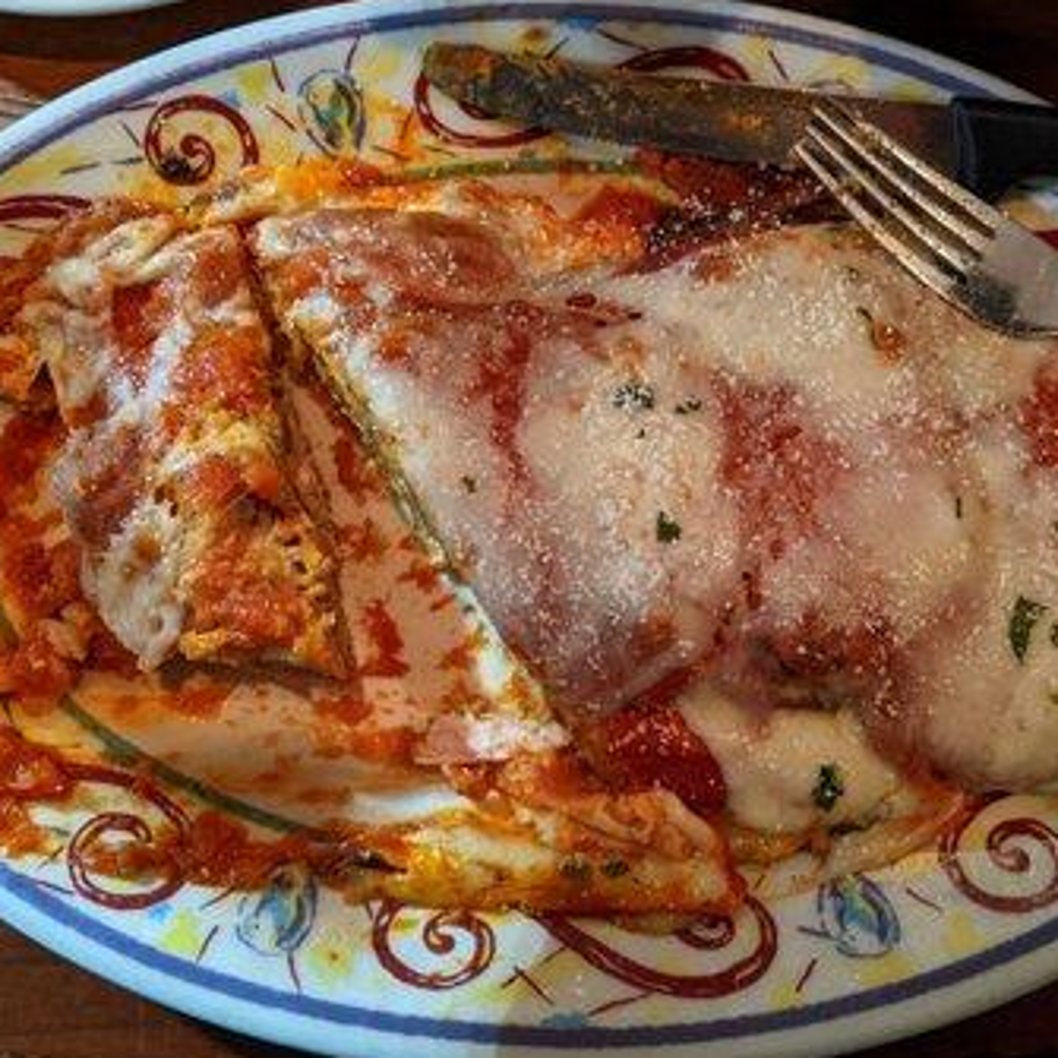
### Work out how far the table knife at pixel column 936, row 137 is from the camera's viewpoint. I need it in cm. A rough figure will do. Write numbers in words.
Fifty-eight centimetres.

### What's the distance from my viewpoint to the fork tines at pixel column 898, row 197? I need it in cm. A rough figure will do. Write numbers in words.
Fifty-six centimetres.

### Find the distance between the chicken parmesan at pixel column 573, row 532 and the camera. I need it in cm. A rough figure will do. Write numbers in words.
Fifty-three centimetres.

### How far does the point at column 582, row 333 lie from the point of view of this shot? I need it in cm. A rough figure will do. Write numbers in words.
Fifty-four centimetres.

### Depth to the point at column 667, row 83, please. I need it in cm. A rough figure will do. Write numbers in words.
Fifty-eight centimetres.

